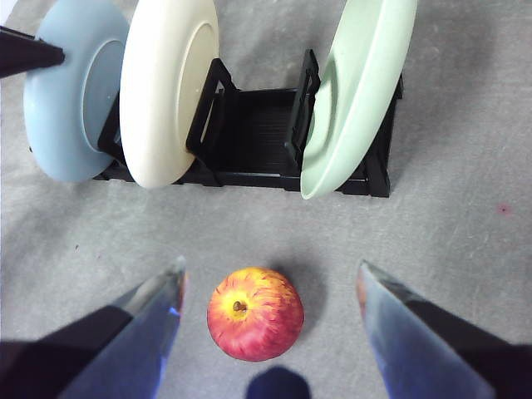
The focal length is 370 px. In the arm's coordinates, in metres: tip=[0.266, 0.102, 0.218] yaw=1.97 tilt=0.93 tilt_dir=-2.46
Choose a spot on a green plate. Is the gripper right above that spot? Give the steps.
Green plate: at (357, 92)
Spot straight below the gripper: (363, 358)
Error right in the picture ~ 0.032 m
Error up in the picture ~ 0.112 m
Picture right, in the arm's axes = (cos(yaw), sin(yaw)) = (cos(1.97), sin(1.97)) = (-0.389, 0.921)
Picture up, in the arm's axes = (-sin(yaw), cos(yaw)) = (-0.921, -0.389)
Move = error right * picture right + error up * picture up = 0.032 * (-0.389, 0.921) + 0.112 * (-0.921, -0.389) = (-0.116, -0.014) m
New position = tip + move = (0.266, 0.102) + (-0.116, -0.014) = (0.150, 0.088) m
Distance to move = sqrt((-0.116)**2 + (-0.014)**2) = 0.117 m
Lined up (within 0.02 m)? 0.117 >= 0.02, so no
